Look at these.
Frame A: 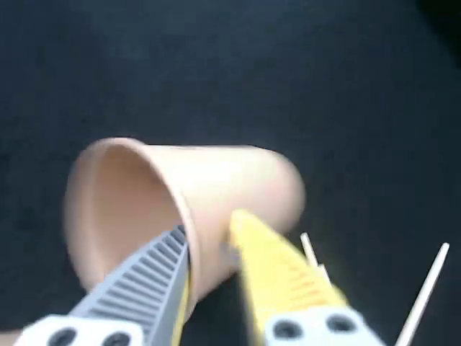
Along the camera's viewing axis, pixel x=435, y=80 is 26.9 centimeters out.
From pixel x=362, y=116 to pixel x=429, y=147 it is 6.2 centimeters.
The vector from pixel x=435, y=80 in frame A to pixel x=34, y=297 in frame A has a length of 31.5 centimeters.
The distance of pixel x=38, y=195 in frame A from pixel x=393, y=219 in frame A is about 21.8 centimeters.
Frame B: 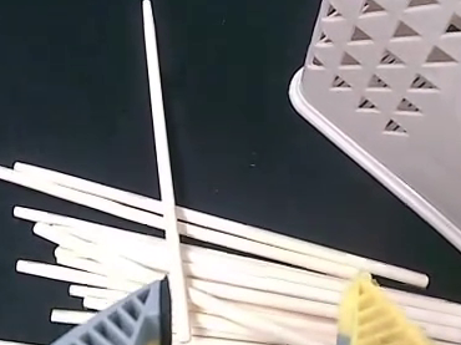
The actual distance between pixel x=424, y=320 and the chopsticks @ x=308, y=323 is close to 4.9 centimeters.
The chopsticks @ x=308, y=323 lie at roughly 23.8 centimeters from the camera.
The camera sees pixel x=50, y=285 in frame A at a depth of 15.5 centimeters.
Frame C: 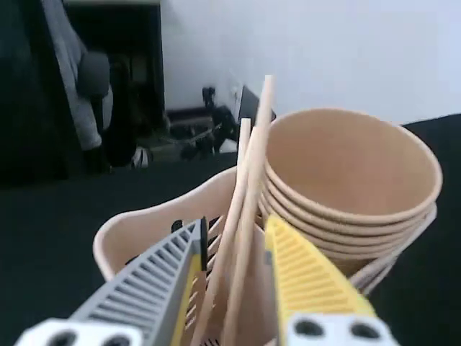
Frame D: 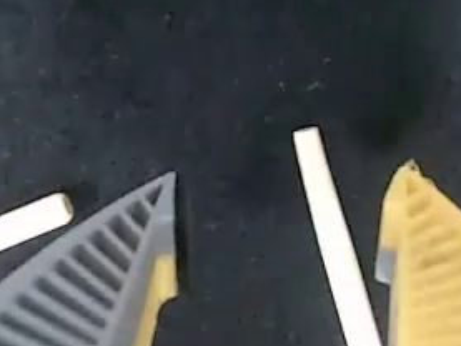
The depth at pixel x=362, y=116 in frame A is 23.6 centimeters.
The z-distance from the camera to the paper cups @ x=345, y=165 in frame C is 18.3 centimeters.
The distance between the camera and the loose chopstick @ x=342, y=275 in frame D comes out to 15.1 centimeters.
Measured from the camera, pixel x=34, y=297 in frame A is 15.2 centimeters away.
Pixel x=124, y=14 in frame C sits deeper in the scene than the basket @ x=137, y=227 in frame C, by 104.6 centimeters.
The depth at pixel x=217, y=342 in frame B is 23.2 centimeters.
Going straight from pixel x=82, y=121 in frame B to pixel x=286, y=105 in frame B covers 10.3 centimeters.
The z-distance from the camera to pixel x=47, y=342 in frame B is 22.8 centimeters.
